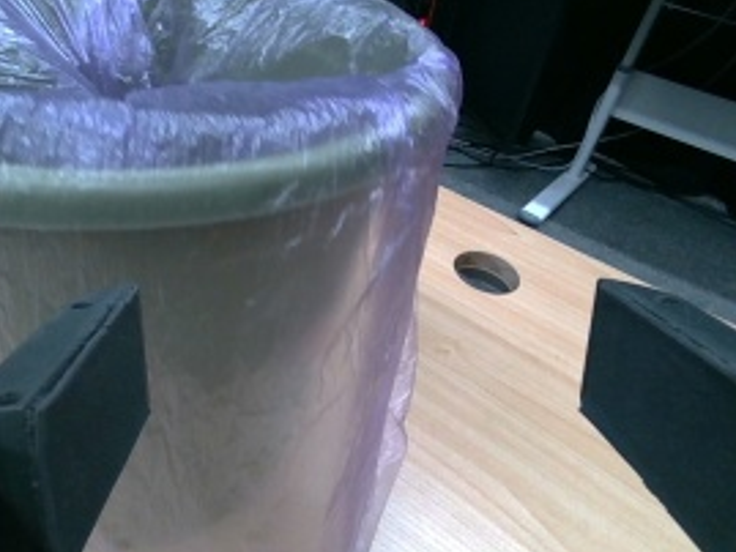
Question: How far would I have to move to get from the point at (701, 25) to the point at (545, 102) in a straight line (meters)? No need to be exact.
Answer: 0.44

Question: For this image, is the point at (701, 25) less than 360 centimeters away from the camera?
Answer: Yes

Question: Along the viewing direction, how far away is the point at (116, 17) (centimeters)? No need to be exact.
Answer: 23

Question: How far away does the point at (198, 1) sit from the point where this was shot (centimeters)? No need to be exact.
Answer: 24

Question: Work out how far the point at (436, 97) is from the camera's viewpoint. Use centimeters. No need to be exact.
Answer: 17

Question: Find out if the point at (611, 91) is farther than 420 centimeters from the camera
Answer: No

